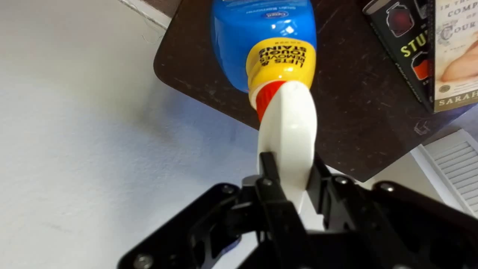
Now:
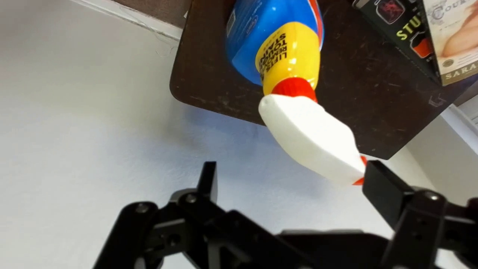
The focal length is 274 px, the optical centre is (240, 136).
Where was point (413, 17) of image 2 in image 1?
[420, 34]
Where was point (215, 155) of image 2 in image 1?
[188, 152]
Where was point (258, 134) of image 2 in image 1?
[235, 137]
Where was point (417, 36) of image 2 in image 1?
[419, 56]
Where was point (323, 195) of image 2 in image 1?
hidden
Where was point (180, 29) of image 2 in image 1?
[171, 19]
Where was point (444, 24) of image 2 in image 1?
[450, 46]
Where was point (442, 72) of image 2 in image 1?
[436, 97]
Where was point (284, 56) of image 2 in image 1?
moved
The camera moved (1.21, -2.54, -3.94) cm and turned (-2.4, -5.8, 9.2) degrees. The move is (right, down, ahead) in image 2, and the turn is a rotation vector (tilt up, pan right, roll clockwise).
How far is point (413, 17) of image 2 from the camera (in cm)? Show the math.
In image 1: (420, 34)
Lens distortion: small
With the camera's turn undone = (420, 34) rotated by (2.4, 5.8, -9.2) degrees = (445, -20)
Disparity in y = -20 - 17 = -37 px
Pixels from centre = -20 - 136 = -156 px
Depth = (focal length * move down - pixels from centre * move ahead) / disparity = (274 * (-2.54) - (-156) * (-3.94)) / (-37) = (-695.96 - 614.64) / (-37) = -1310.6 / (-37) = 35.4 cm
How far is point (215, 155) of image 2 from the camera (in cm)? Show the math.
In image 1: (188, 152)
Lens distortion: small
With the camera's turn undone = (188, 152) rotated by (2.4, 5.8, -9.2) degrees = (219, 146)
Disparity in y = 146 - 155 = -9 px, too small to triangulate
Estimated depth ~ 74.9 cm
